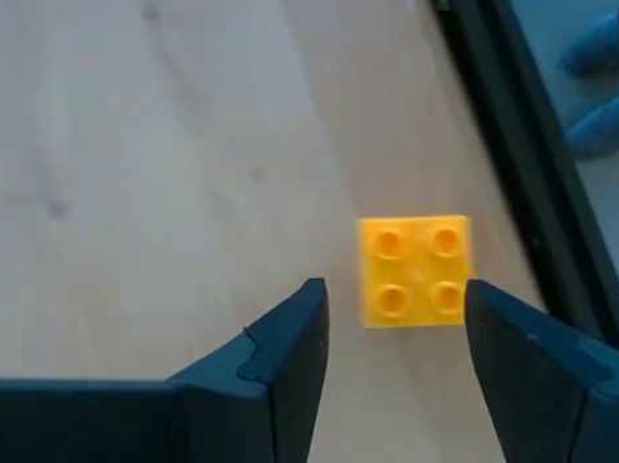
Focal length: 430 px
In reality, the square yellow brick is 3 cm wide.
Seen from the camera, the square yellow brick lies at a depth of 13 cm.
